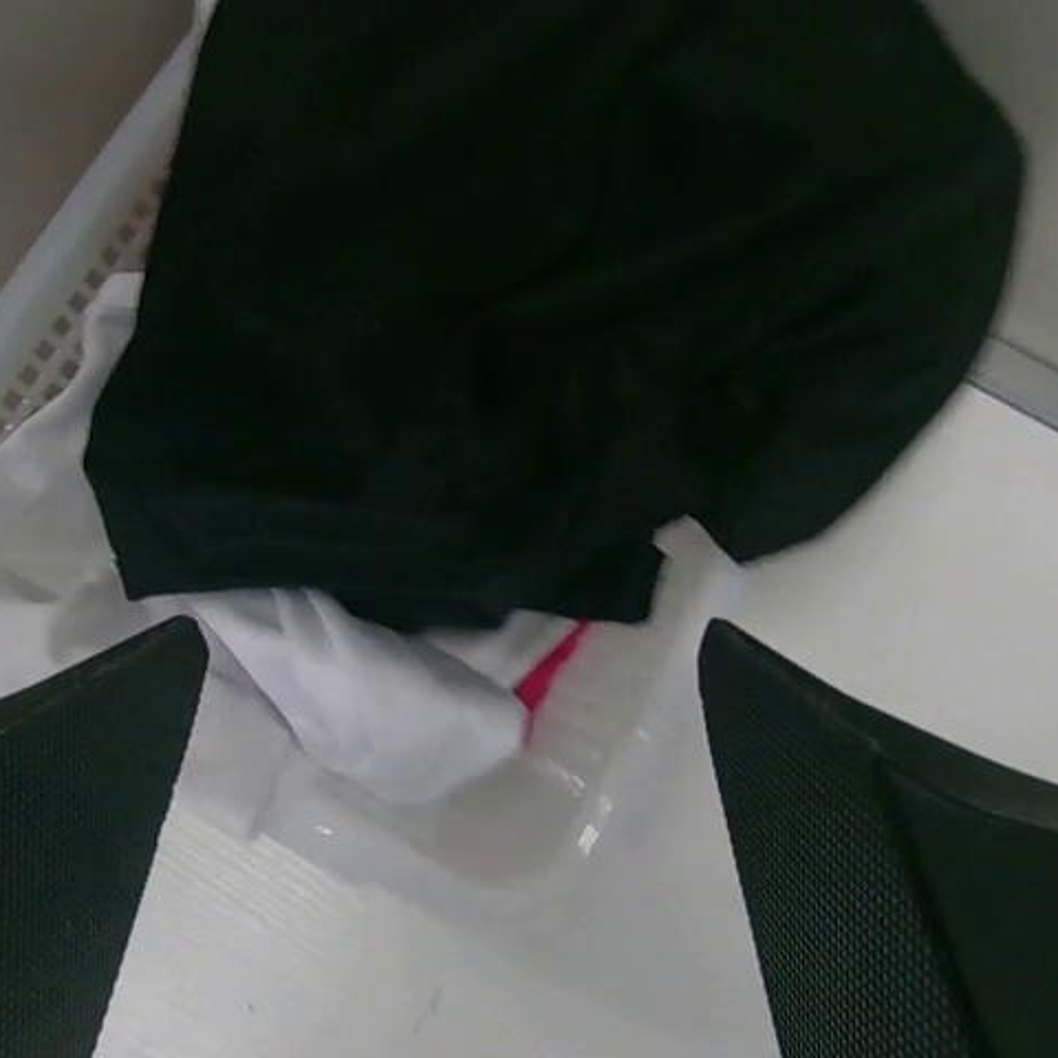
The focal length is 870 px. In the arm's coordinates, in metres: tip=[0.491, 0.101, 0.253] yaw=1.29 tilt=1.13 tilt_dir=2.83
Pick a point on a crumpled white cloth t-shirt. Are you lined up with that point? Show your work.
Crumpled white cloth t-shirt: at (358, 673)
Spot straight below the gripper: (434, 684)
Error right in the image: about -0.023 m
Error up in the image: about 0.004 m
Image right, in the arm's axes = (cos(yaw), sin(yaw)) = (cos(1.29), sin(1.29)) = (0.277, 0.961)
Image up, in the arm's axes = (-sin(yaw), cos(yaw)) = (-0.961, 0.277)
Move = error right * image right + error up * image up = -0.023 * (0.277, 0.961) + 0.004 * (-0.961, 0.277) = (-0.010, -0.021) m
Target = tip + move = (0.491, 0.101) + (-0.010, -0.021) = (0.481, 0.080) m
Distance to move = sqrt((-0.010)^2 + (-0.021)^2) = 0.023 m
Lined up (within 0.02 m)? 0.023 >= 0.02, so no
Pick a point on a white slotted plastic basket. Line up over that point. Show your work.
White slotted plastic basket: at (7, 366)
Spot straight below the gripper: (434, 684)
Error right in the image: about -0.150 m
Error up in the image: about 0.108 m
Image right, in the arm's axes = (cos(yaw), sin(yaw)) = (cos(1.29), sin(1.29)) = (0.277, 0.961)
Image up, in the arm's axes = (-sin(yaw), cos(yaw)) = (-0.961, 0.277)
Move = error right * image right + error up * image up = -0.150 * (0.277, 0.961) + 0.108 * (-0.961, 0.277) = (-0.145, -0.114) m
Target = tip + move = (0.491, 0.101) + (-0.145, -0.114) = (0.346, -0.013) m
Distance to move = sqrt((-0.145)^2 + (-0.114)^2) = 0.184 m
Lined up before the move (within 0.02 m)? 0.184 >= 0.02, so no
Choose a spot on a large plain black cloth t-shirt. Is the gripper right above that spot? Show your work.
Large plain black cloth t-shirt: at (547, 287)
Spot straight below the gripper: (434, 684)
Error right in the image: about 0.035 m
Error up in the image: about 0.134 m
Image right, in the arm's axes = (cos(yaw), sin(yaw)) = (cos(1.29), sin(1.29)) = (0.277, 0.961)
Image up, in the arm's axes = (-sin(yaw), cos(yaw)) = (-0.961, 0.277)
Move = error right * image right + error up * image up = 0.035 * (0.277, 0.961) + 0.134 * (-0.961, 0.277) = (-0.119, 0.071) m
Target = tip + move = (0.491, 0.101) + (-0.119, 0.071) = (0.372, 0.172) m
Distance to move = sqrt((-0.119)^2 + 0.071^2) = 0.139 m
Lined up (within 0.02 m)? 0.139 >= 0.02, so no
